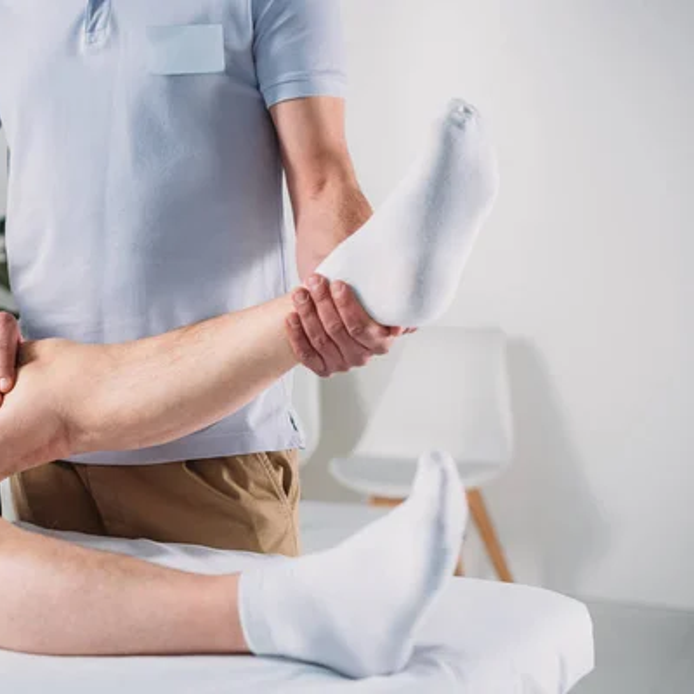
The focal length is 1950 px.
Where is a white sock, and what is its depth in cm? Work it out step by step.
Location: (424, 226)
Edges: (373, 316), (481, 122)
Size in pixels = sqrt((481 - 373)^2 + (316 - 122)^2) = 222 px
Physical size ≈ 26.9 cm
Distance = focal length * physical size / size in pixels = 1950 * 26.9 / 222 = 236.3 cm
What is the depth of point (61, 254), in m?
2.956
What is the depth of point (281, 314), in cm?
247.0
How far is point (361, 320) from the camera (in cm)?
243.8
